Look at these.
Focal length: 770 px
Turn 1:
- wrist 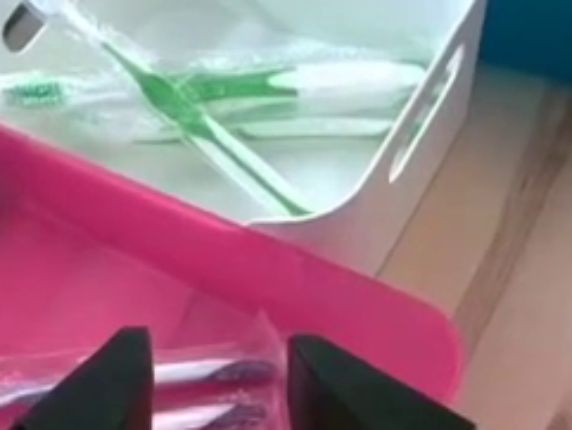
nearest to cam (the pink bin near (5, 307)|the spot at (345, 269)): the spot at (345, 269)
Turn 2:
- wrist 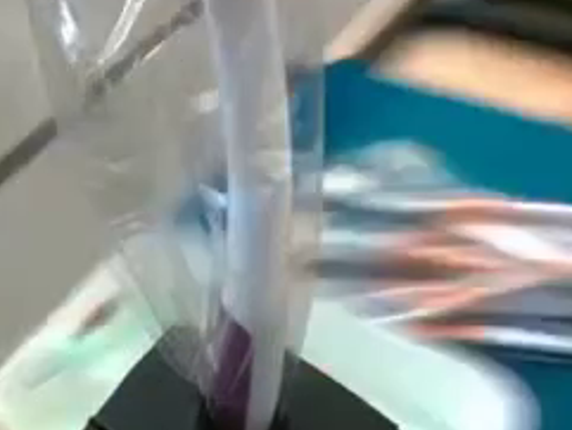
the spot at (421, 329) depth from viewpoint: 424mm
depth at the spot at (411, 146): 504mm
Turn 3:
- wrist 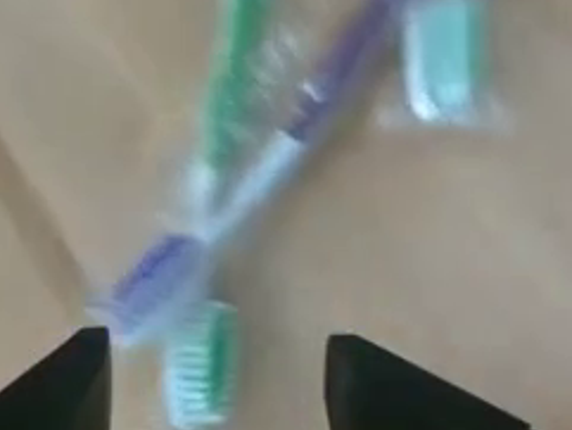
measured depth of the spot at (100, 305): 202mm
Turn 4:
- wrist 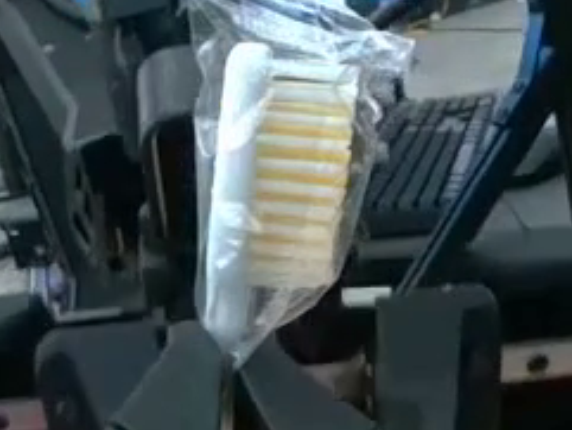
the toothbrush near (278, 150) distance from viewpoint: 105mm
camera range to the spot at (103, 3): 240mm
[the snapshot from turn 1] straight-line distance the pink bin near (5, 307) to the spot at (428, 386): 196mm
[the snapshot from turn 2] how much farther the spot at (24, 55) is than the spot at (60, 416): 1878mm
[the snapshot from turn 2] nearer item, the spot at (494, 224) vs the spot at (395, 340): the spot at (395, 340)
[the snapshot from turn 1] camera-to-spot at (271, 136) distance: 339mm
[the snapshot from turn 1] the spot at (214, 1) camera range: 388mm
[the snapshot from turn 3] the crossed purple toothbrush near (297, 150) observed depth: 204mm
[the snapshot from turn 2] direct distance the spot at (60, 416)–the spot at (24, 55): 2075mm
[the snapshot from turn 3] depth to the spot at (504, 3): 206mm
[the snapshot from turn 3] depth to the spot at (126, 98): 215mm
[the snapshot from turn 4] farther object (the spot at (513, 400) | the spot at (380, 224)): the spot at (380, 224)
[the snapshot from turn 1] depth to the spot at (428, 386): 236mm
